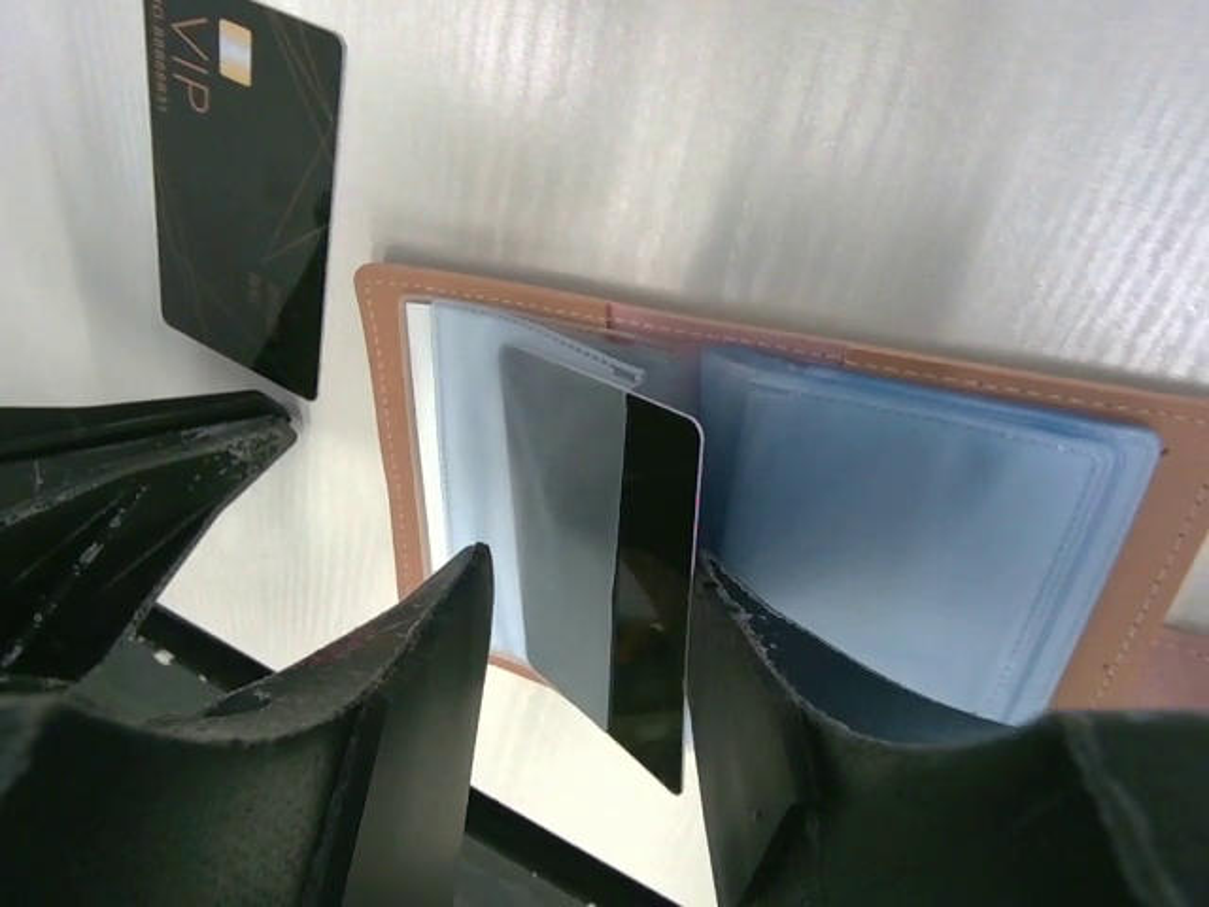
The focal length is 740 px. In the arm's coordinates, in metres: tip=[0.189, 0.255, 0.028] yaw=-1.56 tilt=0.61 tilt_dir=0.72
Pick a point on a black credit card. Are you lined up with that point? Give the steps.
Black credit card: pixel (246, 76)
Spot straight below the gripper: (585, 560)
Error right in the picture ~ -0.085 m
Error up in the picture ~ 0.089 m
Picture right, in the arm's axes = (cos(yaw), sin(yaw)) = (cos(-1.56), sin(-1.56)) = (0.011, -1.000)
Picture up, in the arm's axes = (-sin(yaw), cos(yaw)) = (1.000, 0.011)
Move = error right * picture right + error up * picture up = -0.085 * (0.011, -1.000) + 0.089 * (1.000, 0.011) = (0.088, 0.086) m
New position = tip + move = (0.189, 0.255) + (0.088, 0.086) = (0.277, 0.341) m
Distance to move = sqrt(0.088**2 + 0.086**2) = 0.123 m
Lined up (within 0.02 m)? 0.123 >= 0.02, so no
